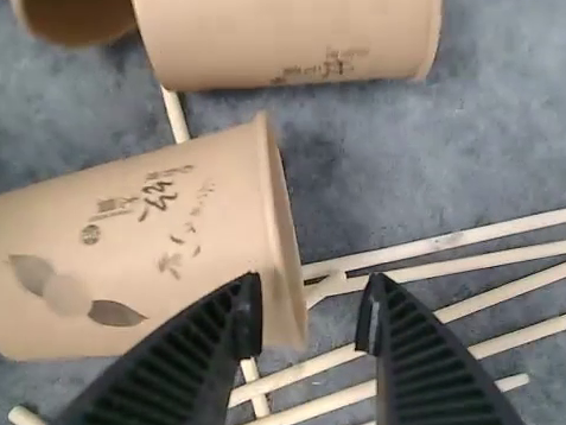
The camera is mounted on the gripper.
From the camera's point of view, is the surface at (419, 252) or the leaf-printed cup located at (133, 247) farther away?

the surface at (419, 252)

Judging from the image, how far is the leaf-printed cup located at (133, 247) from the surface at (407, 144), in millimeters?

approximately 120 millimeters

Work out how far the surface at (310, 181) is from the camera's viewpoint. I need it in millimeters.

approximately 211 millimeters

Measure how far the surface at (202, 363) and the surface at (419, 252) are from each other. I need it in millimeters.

approximately 131 millimeters

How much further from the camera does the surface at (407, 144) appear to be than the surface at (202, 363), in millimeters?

approximately 114 millimeters

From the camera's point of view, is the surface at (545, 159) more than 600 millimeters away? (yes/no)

no

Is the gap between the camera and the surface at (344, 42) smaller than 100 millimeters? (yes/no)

no

